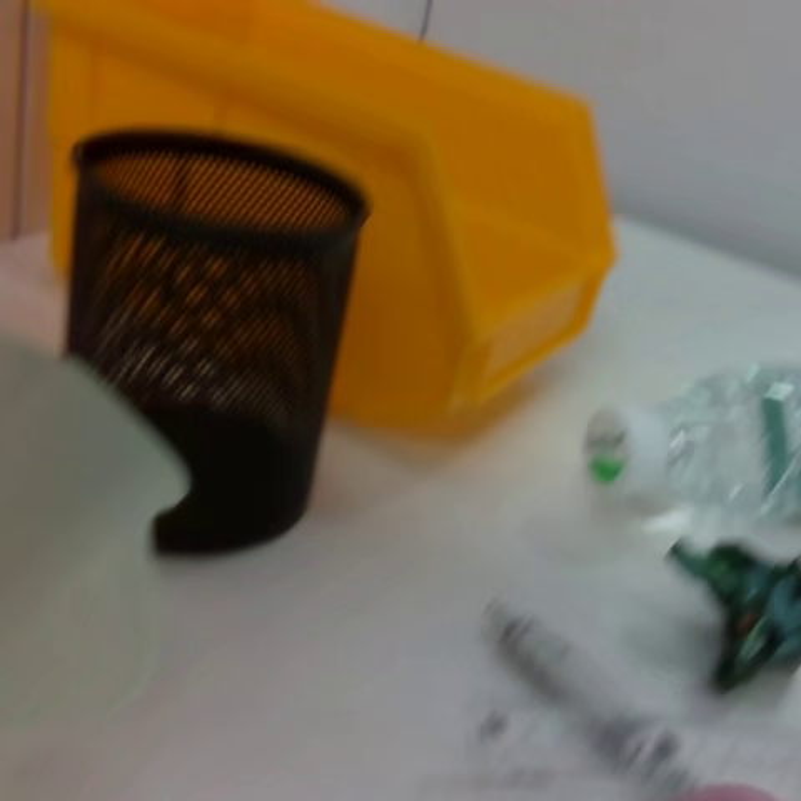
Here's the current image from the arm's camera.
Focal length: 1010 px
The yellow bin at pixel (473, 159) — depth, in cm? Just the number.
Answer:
46.7
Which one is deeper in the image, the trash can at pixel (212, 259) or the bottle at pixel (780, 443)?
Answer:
bottle
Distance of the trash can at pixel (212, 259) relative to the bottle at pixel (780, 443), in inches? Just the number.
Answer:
8.6
